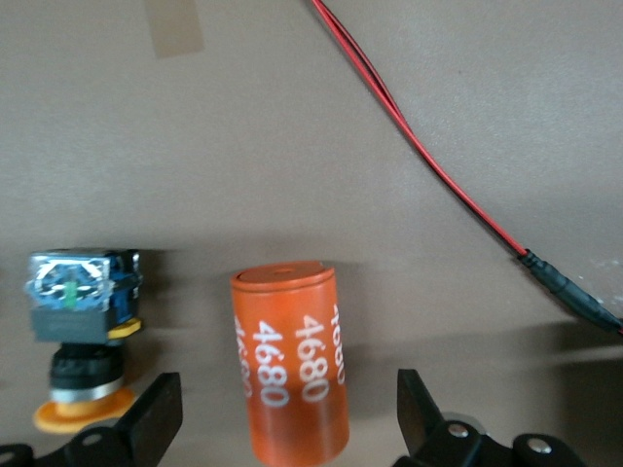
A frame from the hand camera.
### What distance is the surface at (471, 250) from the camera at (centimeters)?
It's 18.4 cm away.

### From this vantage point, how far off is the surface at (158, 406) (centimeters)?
Close to 13.0 cm.

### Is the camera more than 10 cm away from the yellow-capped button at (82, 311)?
Yep

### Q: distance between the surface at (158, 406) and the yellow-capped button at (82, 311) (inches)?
Just about 2.4 in.

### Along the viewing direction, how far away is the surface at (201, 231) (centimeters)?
Maybe 18.5 cm.

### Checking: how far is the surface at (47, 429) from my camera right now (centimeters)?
About 16.6 cm from the camera.

